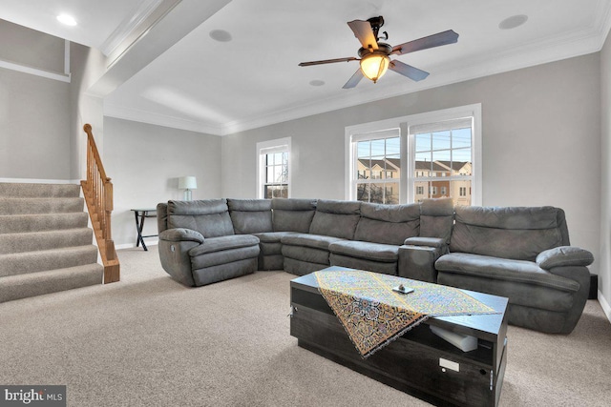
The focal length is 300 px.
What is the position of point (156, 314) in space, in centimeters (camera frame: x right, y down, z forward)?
(-134, 99, 272)

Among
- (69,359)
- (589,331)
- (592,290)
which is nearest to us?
(69,359)

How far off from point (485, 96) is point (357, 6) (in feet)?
7.13

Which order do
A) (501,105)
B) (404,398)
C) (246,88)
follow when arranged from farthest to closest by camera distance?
1. (246,88)
2. (501,105)
3. (404,398)

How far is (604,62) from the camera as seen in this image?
119 inches

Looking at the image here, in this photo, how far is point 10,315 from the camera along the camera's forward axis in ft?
8.83

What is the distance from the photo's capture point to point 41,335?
7.57 feet

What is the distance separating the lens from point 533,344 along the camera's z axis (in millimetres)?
2197

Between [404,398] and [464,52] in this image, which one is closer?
[404,398]

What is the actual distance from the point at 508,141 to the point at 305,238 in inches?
109

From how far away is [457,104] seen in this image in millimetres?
4066

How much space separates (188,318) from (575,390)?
8.78ft

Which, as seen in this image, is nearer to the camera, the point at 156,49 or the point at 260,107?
the point at 156,49

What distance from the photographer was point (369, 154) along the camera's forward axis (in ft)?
16.5

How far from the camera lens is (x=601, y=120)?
3.12 m

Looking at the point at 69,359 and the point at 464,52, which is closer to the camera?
the point at 69,359

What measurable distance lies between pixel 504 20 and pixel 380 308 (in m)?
3.11

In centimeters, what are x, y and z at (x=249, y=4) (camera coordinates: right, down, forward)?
(-51, -182, 277)

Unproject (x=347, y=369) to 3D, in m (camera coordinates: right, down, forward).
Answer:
(0.26, 1.02, 1.86)

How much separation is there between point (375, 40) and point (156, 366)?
9.41ft

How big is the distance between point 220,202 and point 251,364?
298 centimetres

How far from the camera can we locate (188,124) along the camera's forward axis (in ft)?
22.5

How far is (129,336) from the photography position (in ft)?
7.46
